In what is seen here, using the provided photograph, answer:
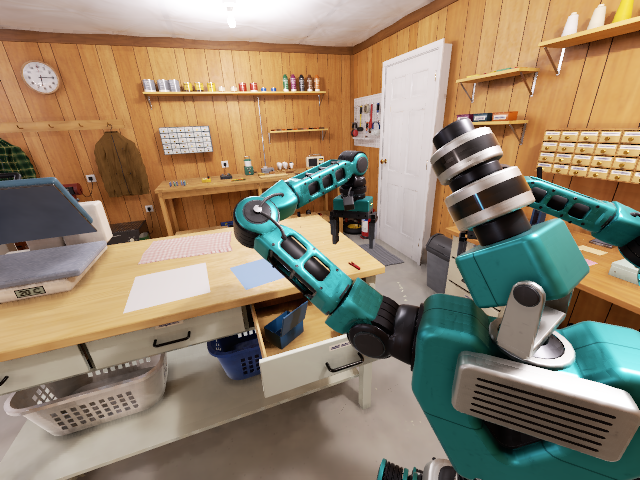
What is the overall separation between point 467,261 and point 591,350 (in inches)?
7.46

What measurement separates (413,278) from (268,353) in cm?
213.2

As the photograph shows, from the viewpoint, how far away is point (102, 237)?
4.537 ft

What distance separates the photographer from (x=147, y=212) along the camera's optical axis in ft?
11.79

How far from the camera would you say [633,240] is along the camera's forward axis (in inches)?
21.07

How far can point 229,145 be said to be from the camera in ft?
12.00

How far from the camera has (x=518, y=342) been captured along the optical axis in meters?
0.35

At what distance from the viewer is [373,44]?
130.94 inches

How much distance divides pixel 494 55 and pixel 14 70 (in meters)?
4.33

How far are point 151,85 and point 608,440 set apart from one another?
3.97m

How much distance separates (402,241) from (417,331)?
2941mm

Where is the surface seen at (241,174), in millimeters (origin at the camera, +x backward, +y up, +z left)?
(-3749, 874, 1048)

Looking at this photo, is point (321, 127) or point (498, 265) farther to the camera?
point (321, 127)

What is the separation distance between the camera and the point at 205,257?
134.1 cm

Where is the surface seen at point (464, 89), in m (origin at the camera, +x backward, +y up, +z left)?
(-2.172, 1.163, -1.117)

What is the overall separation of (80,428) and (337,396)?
4.010ft

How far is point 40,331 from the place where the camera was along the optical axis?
2.880ft

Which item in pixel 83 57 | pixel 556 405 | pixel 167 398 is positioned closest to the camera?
pixel 556 405

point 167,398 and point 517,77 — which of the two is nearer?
point 167,398

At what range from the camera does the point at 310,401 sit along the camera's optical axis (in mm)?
1587

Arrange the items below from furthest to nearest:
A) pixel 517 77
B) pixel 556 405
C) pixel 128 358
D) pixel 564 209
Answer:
pixel 517 77 > pixel 128 358 > pixel 564 209 > pixel 556 405

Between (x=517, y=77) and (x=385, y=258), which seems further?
(x=385, y=258)

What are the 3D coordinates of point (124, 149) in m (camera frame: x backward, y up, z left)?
(-3.212, 1.035, 2.235)
